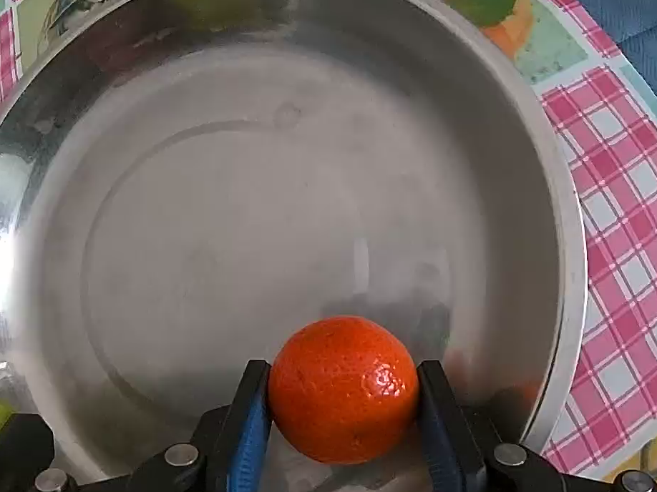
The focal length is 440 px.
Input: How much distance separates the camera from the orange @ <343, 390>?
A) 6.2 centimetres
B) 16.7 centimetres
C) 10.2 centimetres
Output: C
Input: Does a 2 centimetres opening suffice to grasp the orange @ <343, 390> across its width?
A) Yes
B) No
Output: B
